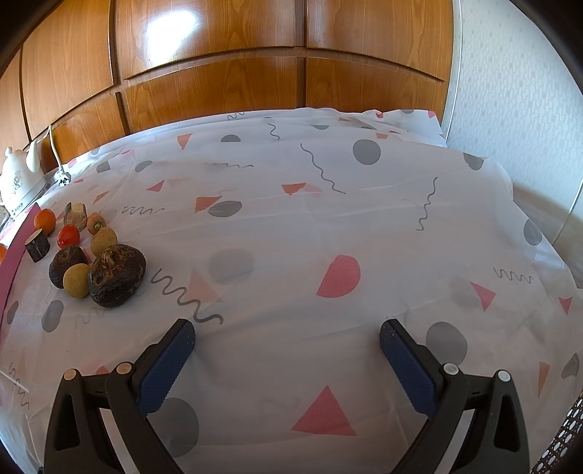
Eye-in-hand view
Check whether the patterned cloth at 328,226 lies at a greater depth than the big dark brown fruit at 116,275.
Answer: Yes.
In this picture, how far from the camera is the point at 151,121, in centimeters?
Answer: Somewhere near 34.8 cm.
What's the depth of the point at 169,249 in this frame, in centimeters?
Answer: 15.2 cm from the camera.
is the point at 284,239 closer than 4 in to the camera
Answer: No.
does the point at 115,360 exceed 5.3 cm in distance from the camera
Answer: Yes.
